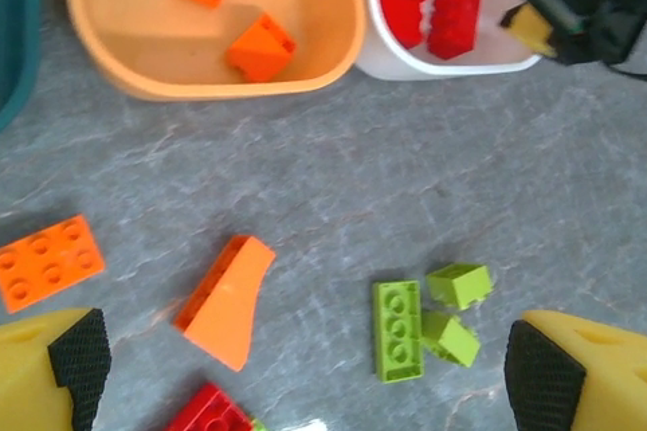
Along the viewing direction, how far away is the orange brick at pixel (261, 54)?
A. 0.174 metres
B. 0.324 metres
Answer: B.
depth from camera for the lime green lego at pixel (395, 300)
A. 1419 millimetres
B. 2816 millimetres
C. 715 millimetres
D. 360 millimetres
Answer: D.
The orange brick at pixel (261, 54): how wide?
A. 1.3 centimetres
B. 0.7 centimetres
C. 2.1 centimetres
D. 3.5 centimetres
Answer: D.
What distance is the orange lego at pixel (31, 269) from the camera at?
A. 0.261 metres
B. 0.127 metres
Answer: A.
